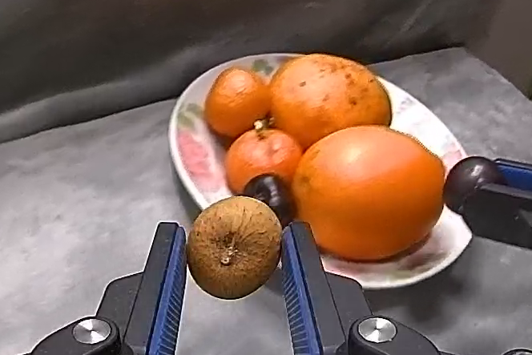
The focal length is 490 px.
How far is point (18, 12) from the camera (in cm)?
23.0
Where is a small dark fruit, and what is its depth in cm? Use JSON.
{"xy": [272, 187], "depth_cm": 22.0}
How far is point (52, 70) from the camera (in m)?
0.269
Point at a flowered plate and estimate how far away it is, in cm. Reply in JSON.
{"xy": [196, 151], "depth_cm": 25.4}
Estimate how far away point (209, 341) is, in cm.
19.4
